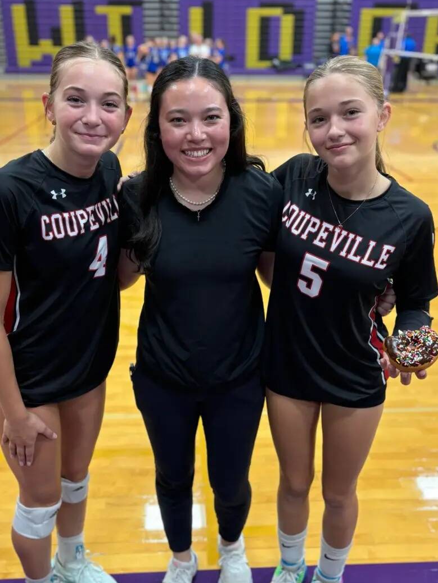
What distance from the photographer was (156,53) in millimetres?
14867

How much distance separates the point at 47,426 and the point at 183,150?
865 mm

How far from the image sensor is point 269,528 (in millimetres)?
2273

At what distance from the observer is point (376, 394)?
1.62 metres

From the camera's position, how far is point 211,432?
5.47 feet

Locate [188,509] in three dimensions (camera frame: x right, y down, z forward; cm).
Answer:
(-10, 73, 182)

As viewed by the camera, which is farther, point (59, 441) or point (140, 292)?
point (140, 292)

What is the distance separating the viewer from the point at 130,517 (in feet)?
7.58

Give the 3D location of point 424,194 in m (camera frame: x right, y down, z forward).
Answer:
(2.37, -1.13, 6.37)

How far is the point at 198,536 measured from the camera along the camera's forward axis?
87.9 inches

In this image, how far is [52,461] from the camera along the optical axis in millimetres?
1586

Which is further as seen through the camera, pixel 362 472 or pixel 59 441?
pixel 362 472

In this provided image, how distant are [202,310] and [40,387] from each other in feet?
1.66

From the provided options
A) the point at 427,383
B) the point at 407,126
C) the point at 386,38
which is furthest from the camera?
the point at 386,38

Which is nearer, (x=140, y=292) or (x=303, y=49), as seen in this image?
(x=140, y=292)

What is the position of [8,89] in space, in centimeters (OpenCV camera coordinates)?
(-607, -582, 1558)

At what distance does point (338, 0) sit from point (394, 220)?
63.4ft

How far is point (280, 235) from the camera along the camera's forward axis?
156 centimetres

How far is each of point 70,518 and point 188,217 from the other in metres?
1.12

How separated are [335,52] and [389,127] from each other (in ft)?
24.4

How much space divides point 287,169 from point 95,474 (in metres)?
1.68

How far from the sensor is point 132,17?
17964 millimetres

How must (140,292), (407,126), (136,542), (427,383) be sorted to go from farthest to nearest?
(407,126), (140,292), (427,383), (136,542)
